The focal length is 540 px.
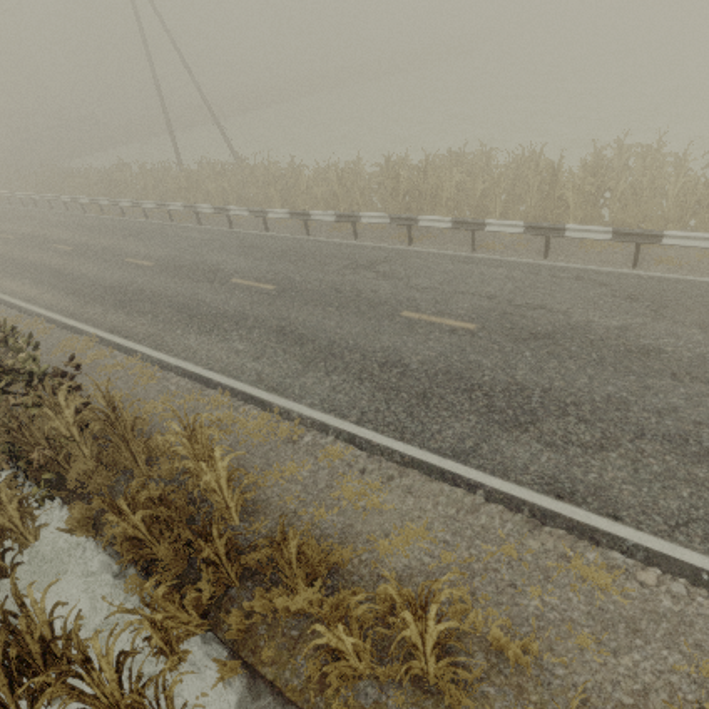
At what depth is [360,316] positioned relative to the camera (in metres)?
12.2

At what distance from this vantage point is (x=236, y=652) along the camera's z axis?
20.1 ft

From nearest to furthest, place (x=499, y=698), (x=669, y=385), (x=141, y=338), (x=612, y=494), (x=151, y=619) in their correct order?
(x=499, y=698), (x=151, y=619), (x=612, y=494), (x=669, y=385), (x=141, y=338)

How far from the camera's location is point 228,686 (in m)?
5.90

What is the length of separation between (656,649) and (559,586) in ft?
3.54

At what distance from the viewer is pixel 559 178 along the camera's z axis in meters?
14.8

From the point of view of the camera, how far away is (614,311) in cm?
1078

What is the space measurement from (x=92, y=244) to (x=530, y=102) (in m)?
28.6

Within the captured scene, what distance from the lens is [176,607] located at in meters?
6.02

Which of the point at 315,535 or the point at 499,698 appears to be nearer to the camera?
the point at 499,698

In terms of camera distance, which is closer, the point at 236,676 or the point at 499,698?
the point at 499,698

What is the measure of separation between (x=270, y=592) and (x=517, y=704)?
312 cm

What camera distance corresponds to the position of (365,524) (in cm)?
736

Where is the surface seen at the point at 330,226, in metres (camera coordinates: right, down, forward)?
(-0.90, -4.37, 19.19)

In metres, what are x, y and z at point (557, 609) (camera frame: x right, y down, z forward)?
(2.28, 2.89, 5.92)

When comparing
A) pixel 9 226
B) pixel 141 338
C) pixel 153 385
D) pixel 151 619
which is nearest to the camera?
pixel 151 619

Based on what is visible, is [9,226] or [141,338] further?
[9,226]

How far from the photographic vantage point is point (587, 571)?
6.14 m

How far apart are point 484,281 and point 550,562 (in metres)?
7.76
